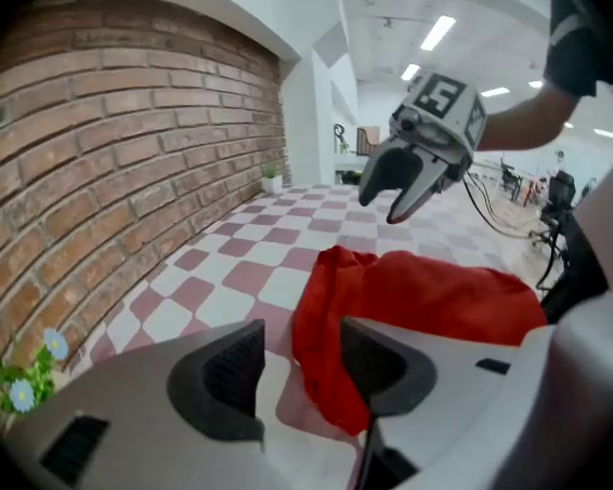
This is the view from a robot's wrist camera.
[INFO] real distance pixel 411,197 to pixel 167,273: 0.47 m
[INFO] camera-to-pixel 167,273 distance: 0.30 m
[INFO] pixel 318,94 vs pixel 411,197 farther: pixel 318,94
